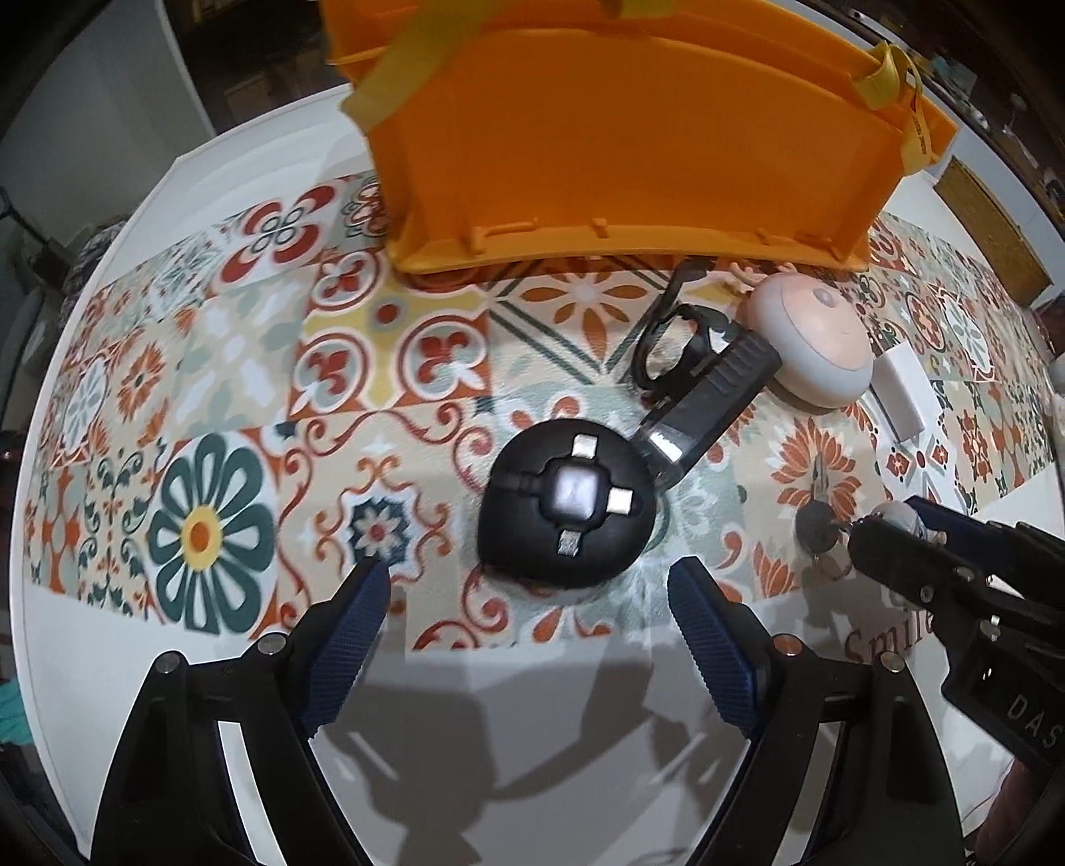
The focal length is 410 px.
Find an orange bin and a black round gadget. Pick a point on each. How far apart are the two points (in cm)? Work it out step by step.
Orange bin: pixel (571, 127), depth ≈ 11.7 cm
Black round gadget: pixel (567, 506), depth ≈ 11.7 cm
Difference across the image ≈ 13.8 cm
Depth difference = 11.7 − 11.7 = 0.0 cm
Distance = √(difference across the image² + depth difference²) = √(13.8² + 0.0²) = 13.8 cm
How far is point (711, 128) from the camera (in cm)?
11.3
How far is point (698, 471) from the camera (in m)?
0.148
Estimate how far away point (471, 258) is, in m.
0.165
